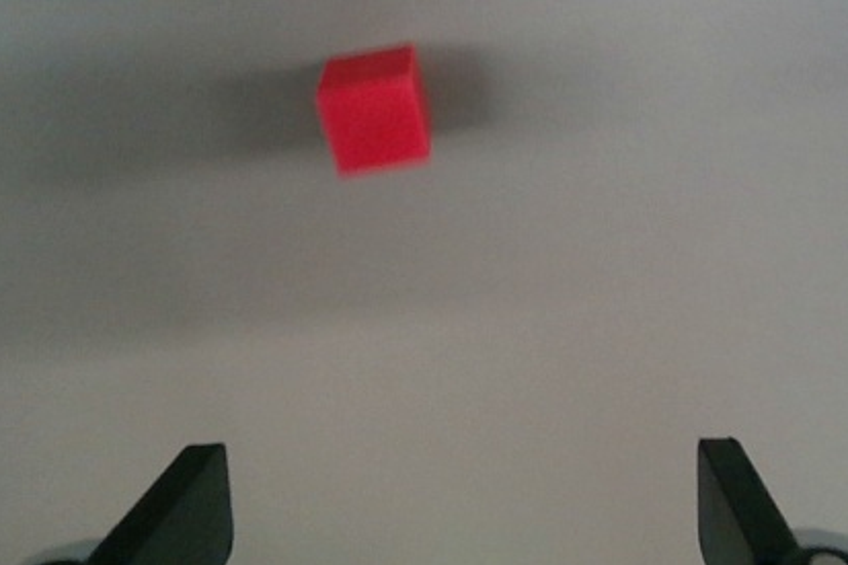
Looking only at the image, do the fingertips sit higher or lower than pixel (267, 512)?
higher

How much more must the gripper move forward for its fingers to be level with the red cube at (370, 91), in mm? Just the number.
129

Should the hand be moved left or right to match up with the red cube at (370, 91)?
left

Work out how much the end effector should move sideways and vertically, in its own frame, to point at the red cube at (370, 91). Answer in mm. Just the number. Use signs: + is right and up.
-41, 72

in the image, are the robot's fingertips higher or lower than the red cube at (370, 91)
lower

